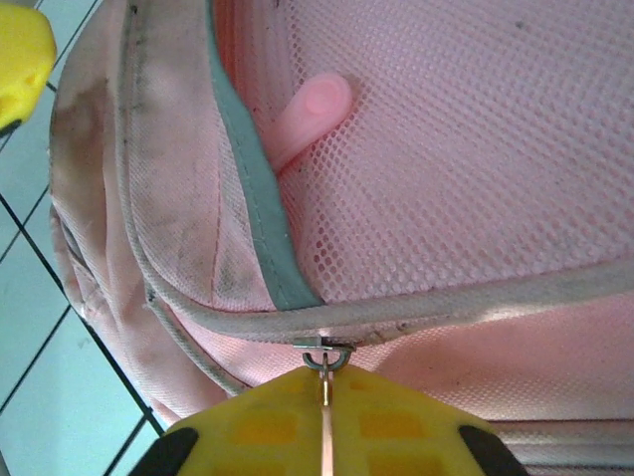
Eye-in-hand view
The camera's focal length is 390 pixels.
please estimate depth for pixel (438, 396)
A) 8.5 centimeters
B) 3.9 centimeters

A

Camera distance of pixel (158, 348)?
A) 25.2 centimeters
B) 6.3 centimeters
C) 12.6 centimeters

C

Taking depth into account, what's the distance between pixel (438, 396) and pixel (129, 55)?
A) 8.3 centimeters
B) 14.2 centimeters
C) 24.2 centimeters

B

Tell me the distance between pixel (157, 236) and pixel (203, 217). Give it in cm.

1.4 centimeters

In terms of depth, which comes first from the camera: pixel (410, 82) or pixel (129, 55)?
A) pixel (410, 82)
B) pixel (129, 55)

A

